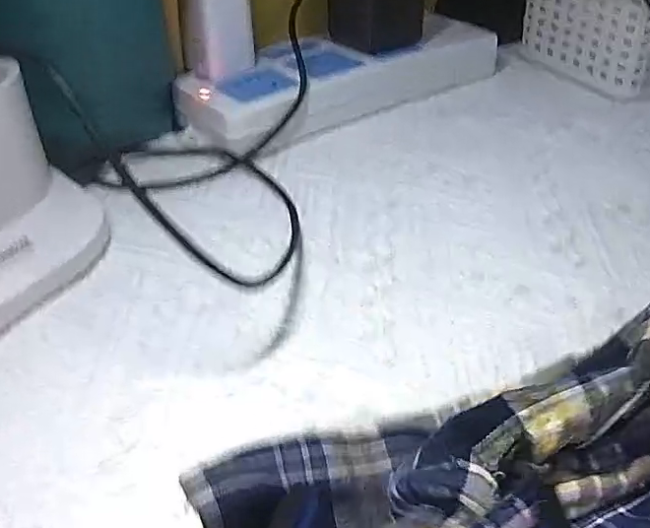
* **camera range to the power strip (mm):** 299
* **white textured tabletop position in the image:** column 429, row 249
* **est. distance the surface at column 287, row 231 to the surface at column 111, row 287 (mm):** 72
